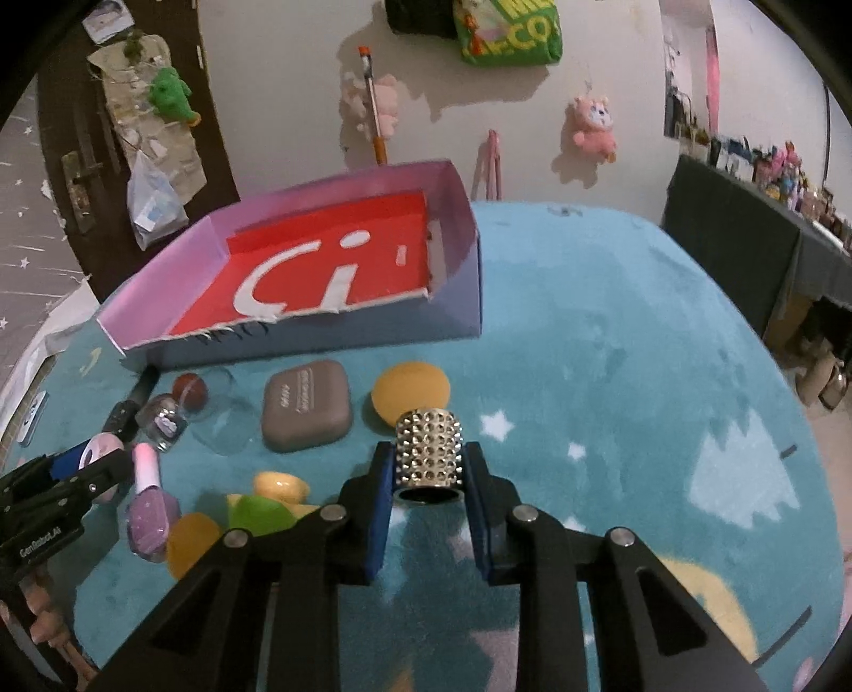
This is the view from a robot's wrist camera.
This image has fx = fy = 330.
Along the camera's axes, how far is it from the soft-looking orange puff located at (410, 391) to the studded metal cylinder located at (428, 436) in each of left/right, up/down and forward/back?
0.3 in to the right; 0.5 in down; 1.6 in back
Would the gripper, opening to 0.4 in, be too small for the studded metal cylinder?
yes
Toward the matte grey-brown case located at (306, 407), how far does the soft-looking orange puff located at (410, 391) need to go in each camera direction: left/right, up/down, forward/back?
2.0 in to the left; 0.3 in down; 0.1 in back
